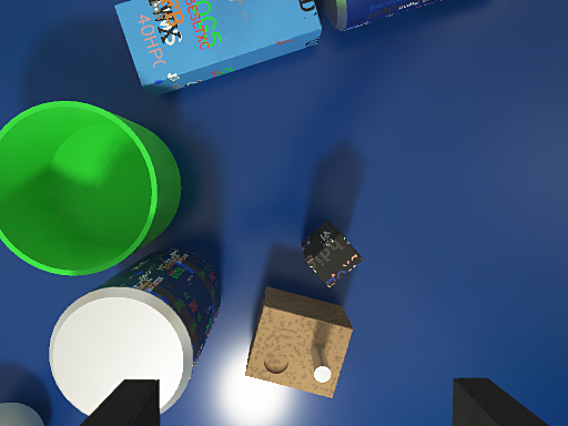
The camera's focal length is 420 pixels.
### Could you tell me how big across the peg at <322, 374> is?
1.0 cm

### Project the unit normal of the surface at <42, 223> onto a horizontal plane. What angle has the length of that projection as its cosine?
2°

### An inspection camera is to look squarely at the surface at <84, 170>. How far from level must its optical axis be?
90°

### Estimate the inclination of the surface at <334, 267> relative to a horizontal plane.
0°

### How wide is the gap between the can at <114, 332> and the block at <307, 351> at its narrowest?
3.0 cm

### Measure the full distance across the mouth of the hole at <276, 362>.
1.6 cm

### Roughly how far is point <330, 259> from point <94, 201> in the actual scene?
17.9 cm

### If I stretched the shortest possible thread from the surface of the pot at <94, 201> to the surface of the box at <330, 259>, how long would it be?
9.4 cm

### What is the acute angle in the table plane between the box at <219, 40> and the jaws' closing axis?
18°

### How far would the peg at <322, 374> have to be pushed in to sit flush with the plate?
3.3 cm

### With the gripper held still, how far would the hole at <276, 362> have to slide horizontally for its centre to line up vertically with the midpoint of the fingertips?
5.6 cm

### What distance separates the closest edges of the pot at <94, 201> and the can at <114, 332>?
0.6 cm

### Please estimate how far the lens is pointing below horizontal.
84°

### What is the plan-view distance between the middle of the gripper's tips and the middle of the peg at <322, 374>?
5.0 cm

